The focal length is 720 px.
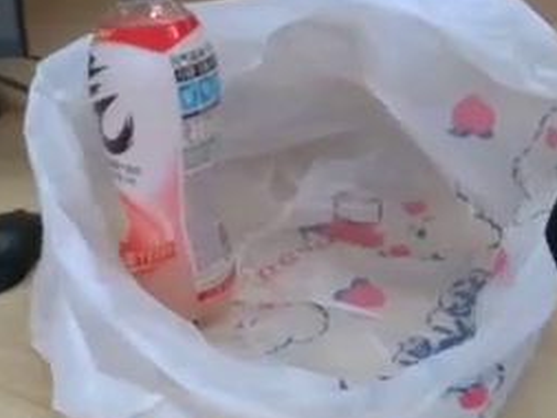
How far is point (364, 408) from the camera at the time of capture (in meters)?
0.325

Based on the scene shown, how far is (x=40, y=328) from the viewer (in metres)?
0.393

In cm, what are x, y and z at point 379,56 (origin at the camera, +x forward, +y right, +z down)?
(45.6, 6.0, -9.3)

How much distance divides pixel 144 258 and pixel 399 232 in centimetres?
19.8

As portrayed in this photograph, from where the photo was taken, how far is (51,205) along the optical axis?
36.7 cm

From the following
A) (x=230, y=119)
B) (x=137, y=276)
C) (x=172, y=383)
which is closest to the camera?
(x=172, y=383)

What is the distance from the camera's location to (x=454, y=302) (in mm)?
438

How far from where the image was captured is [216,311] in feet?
1.392

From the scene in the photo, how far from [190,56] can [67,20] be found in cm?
42.2

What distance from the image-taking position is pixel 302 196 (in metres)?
0.554

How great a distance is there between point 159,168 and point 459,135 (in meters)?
0.202

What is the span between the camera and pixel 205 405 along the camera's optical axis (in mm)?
325

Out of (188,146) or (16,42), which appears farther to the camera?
(16,42)

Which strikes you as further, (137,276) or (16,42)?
(16,42)

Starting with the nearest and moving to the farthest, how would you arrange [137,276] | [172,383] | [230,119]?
[172,383], [137,276], [230,119]

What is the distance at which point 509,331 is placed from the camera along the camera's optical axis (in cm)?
33.9

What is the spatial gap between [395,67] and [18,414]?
30.1cm

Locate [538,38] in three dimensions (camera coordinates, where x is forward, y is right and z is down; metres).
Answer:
(0.411, 0.140, -0.092)

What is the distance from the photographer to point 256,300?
1.453 ft

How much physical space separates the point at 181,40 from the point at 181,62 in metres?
0.011

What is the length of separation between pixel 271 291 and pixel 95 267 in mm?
132

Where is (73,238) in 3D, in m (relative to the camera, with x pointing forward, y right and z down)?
(0.361, -0.105, 0.015)
